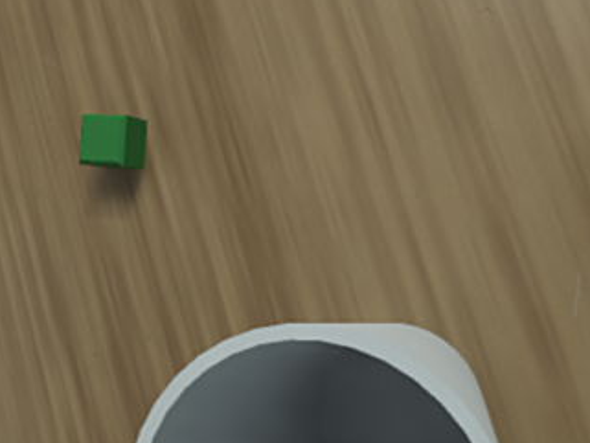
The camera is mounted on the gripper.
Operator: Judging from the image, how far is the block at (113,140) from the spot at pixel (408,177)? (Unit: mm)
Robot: Roughly 101 millimeters.
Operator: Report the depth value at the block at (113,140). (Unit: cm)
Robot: Approximately 25.4 centimeters.
